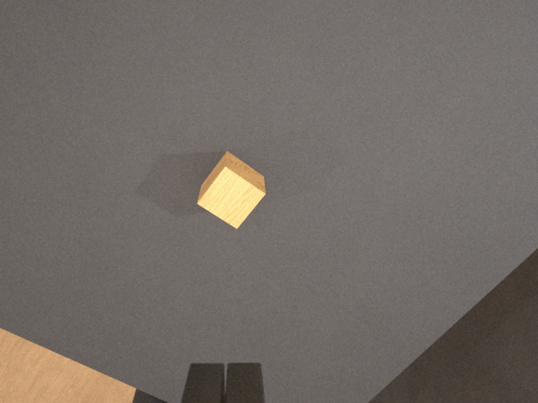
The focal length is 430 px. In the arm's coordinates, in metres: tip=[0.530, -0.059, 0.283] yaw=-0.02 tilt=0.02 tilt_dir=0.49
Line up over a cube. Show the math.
Cube: at (232, 190)
Spot straight below the gripper: (239, 116)
Error right in the image ≈ -0.006 m
Error up in the image ≈ -0.057 m
Image right, in the arm's axes = (cos(yaw), sin(yaw)) = (cos(-0.02), sin(-0.02)) = (1.000, -0.020)
Image up, in the arm's axes = (-sin(yaw), cos(yaw)) = (0.020, 1.000)
Move = error right × image right + error up × image up = -0.006 × (1.000, -0.020) + (-0.057) × (0.020, 1.000) = (-0.007, -0.057) m
New position = tip + move = (0.530, -0.059) + (-0.007, -0.057) = (0.523, -0.116) m
Distance to move = √((-0.007)² + (-0.057)²) = 0.057 m
Lined up before moving (within 0.02 m)? 0.057 ≥ 0.02, so no
